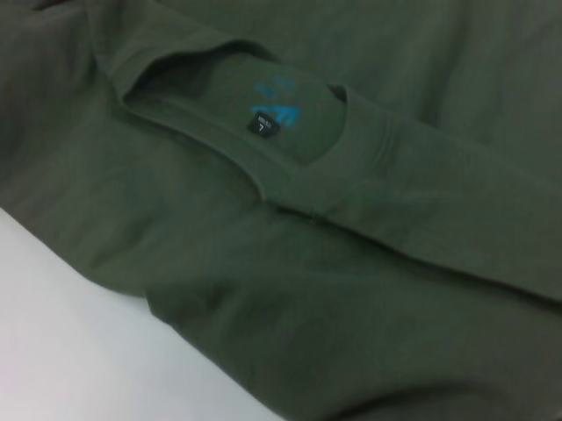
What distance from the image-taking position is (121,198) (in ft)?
0.992

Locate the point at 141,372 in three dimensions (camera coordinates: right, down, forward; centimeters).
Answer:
(-6.5, 7.2, 24.2)

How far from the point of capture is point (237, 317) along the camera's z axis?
0.227 meters

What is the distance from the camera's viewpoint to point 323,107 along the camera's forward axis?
12.56 inches

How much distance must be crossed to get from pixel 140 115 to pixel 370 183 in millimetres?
154

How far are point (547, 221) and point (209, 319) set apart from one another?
164mm

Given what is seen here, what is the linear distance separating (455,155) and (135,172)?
18.0 cm

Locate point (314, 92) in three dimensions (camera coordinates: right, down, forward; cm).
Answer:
(1.8, -7.4, 32.7)

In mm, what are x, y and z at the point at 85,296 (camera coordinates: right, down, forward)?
(-101, 42, 270)

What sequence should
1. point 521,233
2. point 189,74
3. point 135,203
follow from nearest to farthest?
point 521,233, point 135,203, point 189,74

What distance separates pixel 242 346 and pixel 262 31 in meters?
0.244

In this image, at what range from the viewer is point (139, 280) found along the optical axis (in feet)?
0.841

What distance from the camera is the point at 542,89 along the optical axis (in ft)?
1.013

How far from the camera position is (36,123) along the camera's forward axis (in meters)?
0.353

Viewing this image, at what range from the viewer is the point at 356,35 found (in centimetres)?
36.3

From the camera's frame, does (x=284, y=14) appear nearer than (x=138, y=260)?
No

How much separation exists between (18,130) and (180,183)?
131 mm

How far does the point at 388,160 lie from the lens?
11.28 inches

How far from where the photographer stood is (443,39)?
13.63 inches

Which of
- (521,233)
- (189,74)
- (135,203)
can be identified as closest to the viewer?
(521,233)

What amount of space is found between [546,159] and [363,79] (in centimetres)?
11.7

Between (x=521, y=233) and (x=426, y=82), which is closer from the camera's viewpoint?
(x=521, y=233)

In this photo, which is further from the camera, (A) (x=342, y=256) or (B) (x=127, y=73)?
(B) (x=127, y=73)
